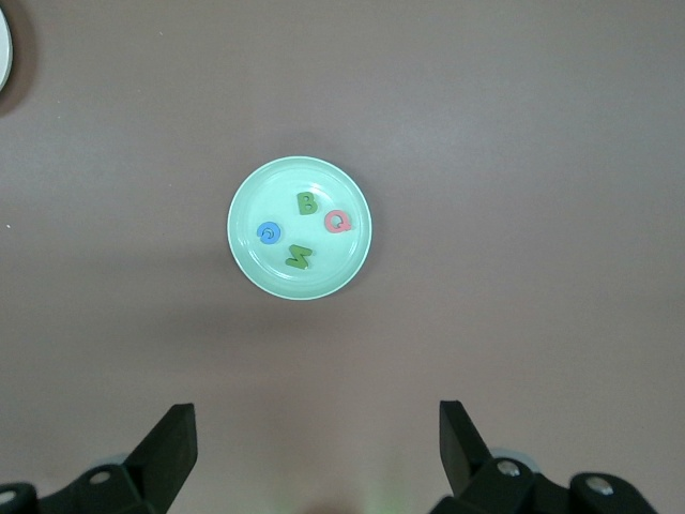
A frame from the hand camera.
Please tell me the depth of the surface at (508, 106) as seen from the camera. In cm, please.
56.4
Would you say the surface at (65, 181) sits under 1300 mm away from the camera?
yes
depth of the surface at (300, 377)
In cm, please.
63.2
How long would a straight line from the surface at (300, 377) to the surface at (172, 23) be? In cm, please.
52.9
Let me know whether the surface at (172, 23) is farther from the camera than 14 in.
yes
